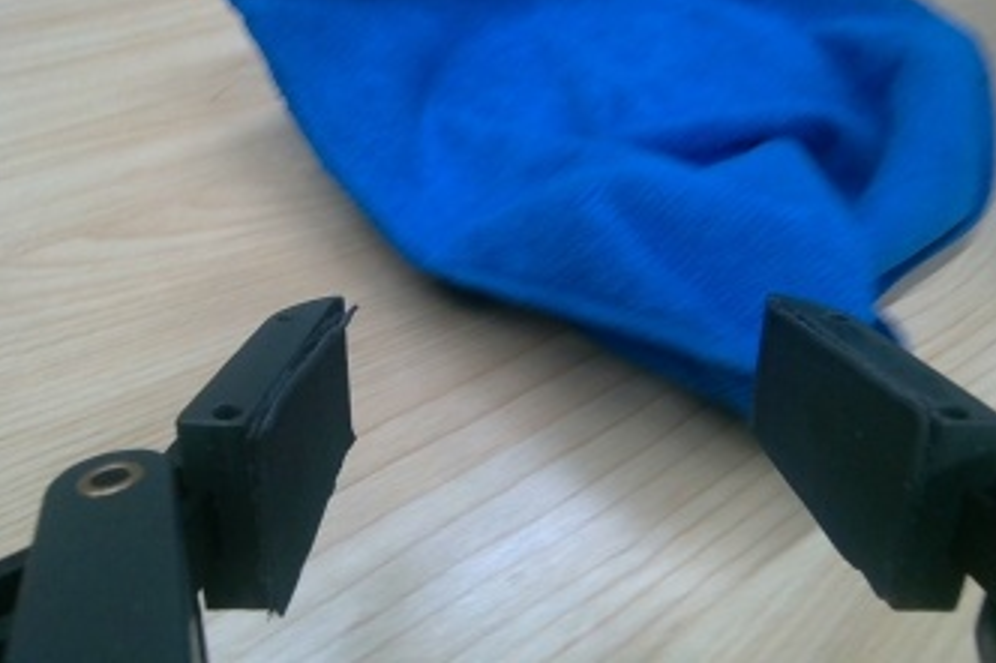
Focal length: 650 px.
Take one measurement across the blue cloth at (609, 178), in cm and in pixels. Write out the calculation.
Actual size ~ 20.4 cm
Endpoints: (337, 178), (988, 178)
Apparent size = 988 - 337 = 651 px
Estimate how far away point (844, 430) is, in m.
0.081
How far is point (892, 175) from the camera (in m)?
0.202
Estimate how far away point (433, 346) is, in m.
0.179
